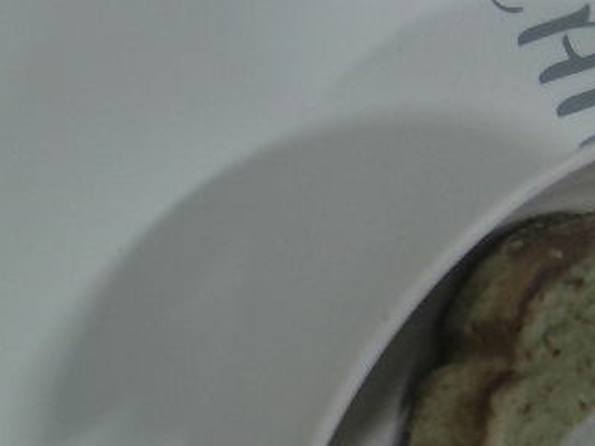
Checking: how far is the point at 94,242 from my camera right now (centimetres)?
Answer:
18 centimetres
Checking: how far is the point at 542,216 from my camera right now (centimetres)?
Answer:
19 centimetres
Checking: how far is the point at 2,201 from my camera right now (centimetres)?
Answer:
17 centimetres
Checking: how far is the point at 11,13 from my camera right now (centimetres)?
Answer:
17 centimetres
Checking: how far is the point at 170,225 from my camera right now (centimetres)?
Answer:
18 centimetres
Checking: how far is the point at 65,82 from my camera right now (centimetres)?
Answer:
17 centimetres
